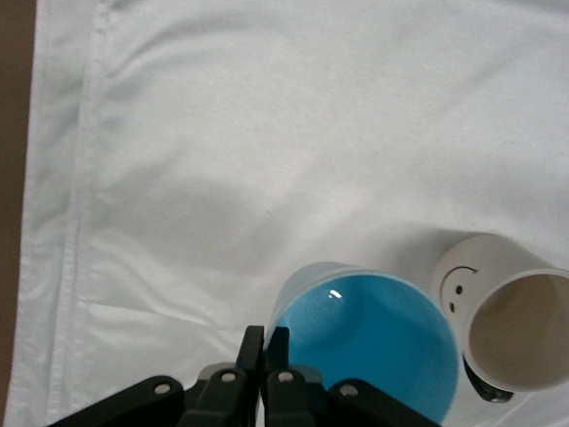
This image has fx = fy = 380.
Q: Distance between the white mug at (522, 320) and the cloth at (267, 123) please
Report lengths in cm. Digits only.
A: 25.8
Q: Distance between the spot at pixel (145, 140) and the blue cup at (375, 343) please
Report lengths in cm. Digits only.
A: 23.8
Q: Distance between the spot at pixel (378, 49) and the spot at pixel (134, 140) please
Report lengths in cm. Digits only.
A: 20.8
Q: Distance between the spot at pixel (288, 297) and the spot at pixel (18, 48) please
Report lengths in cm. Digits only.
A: 30.3
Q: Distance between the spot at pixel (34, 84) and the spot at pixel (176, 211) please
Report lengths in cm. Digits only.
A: 15.3
